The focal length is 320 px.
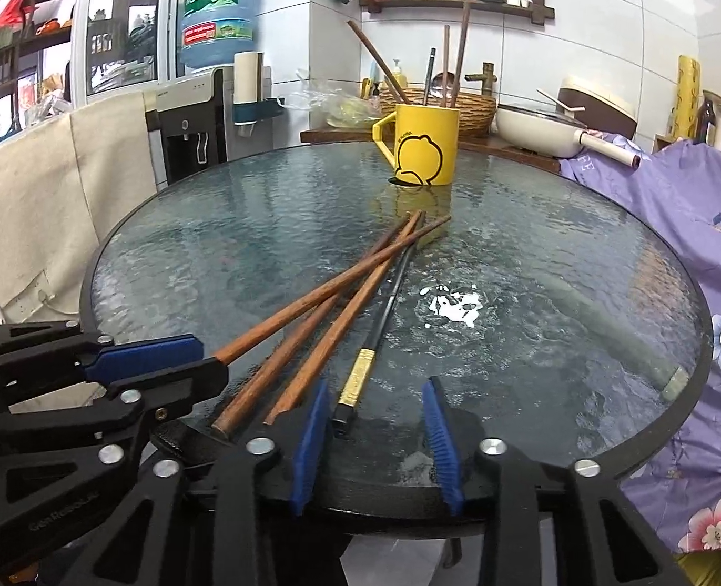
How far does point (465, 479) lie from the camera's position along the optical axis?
0.07m

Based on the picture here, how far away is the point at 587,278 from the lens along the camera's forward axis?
221 millimetres

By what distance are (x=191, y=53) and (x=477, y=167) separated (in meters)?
0.98

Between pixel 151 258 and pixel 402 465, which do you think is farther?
pixel 151 258

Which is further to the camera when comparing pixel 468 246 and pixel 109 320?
pixel 468 246

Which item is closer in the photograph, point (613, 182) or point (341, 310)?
point (341, 310)

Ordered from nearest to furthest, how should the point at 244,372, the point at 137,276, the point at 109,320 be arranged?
the point at 244,372
the point at 109,320
the point at 137,276

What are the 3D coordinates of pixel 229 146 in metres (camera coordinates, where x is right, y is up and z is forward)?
(-0.422, 0.467, 0.898)

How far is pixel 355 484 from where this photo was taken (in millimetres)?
99

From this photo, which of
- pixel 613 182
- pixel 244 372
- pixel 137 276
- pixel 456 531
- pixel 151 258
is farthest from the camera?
pixel 613 182

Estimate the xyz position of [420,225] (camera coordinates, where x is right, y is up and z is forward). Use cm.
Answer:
(5.4, 6.2, 28.8)

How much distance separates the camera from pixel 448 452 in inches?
3.02

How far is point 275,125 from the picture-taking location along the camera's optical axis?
1.05 m

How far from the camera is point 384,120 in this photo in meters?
0.41

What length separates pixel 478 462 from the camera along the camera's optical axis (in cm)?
7.0

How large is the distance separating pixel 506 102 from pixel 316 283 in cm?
126.2

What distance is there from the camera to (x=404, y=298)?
197 mm

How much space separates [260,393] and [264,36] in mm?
1250

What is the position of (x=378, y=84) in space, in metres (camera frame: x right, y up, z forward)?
(0.061, 0.817, 1.082)

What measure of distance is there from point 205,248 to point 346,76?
3.911ft

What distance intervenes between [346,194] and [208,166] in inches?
31.41

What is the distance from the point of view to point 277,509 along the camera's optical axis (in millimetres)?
62

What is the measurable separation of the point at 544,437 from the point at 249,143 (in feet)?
3.71
